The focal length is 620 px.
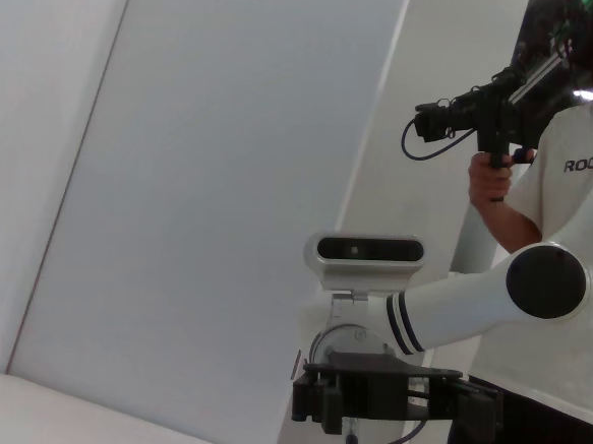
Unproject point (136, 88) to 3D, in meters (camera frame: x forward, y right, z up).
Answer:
(0.870, -0.225, 0.188)

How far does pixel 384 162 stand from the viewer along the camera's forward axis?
192.6 centimetres

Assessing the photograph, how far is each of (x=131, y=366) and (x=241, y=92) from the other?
1.353 feet

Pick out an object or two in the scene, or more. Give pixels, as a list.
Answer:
- person [568,206]

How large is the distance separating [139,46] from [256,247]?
32.8 cm

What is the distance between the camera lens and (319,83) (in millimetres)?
873

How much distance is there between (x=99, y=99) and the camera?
0.87 metres

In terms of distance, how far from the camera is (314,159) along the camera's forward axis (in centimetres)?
87.2

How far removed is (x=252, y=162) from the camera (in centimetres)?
87.0

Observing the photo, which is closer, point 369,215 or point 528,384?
point 528,384

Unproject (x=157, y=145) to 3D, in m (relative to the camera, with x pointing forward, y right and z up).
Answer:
(0.869, -0.196, 0.108)

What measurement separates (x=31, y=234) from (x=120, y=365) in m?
0.22

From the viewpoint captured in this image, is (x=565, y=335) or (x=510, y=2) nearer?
(x=565, y=335)

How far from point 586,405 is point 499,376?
0.500ft

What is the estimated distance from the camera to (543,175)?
1.10m

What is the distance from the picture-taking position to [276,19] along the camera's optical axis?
0.87m

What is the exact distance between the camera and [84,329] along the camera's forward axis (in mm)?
865

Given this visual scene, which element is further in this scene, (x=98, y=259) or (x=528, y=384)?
(x=528, y=384)
